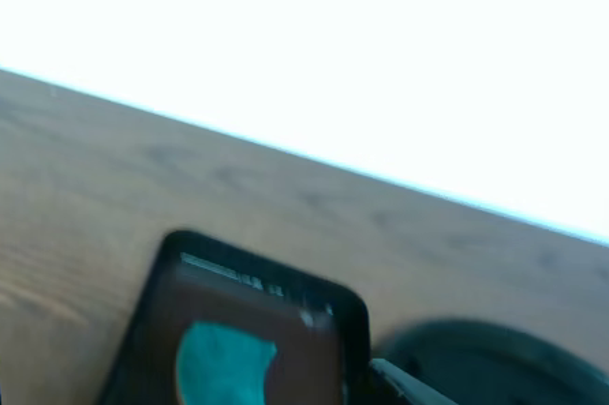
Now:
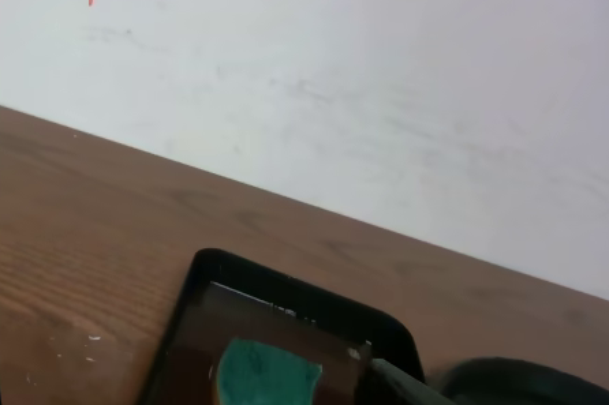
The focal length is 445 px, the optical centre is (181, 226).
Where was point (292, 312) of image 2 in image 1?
[258, 280]
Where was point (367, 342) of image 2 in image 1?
[329, 311]
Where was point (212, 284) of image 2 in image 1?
[182, 259]
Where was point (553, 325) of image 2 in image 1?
[522, 271]
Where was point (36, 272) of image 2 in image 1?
[13, 257]
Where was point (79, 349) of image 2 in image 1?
[55, 336]
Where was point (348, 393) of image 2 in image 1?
[303, 362]
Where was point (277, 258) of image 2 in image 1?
[253, 220]
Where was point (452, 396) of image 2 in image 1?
[402, 358]
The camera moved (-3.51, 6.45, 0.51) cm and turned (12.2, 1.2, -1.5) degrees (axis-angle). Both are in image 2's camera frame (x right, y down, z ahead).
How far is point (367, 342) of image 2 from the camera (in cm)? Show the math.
Same point in image 1: (329, 311)
Lens distortion: small
With the camera's turn undone = (329, 311) rotated by (-12.2, -1.2, 1.5) degrees = (325, 418)
Parallax in y = 418 − 342 = 76 px
Pixels from centre = 418 − 226 = 192 px
Depth = (focal length × move down − pixels from centre × move ahead) / parallax = (445 × 6.45 − 192 × 0.51) / 76 = (2870.25 − 97.92) / 76 = 2772.33 / 76 = 36.5 cm
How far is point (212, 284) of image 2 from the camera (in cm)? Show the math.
Same point in image 1: (182, 259)
Lens distortion: small
With the camera's turn undone = (182, 259) rotated by (-12.2, -1.2, 1.5) degrees = (170, 357)
Parallax in y = 357 − 284 = 73 px
Pixels from centre = 357 − 226 = 131 px
Depth = (focal length × move down − pixels from centre × move ahead) / parallax = (445 × 6.45 − 131 × 0.51) / 73 = (2870.25 − 66.81) / 73 = 2803.44 / 73 = 38.4 cm
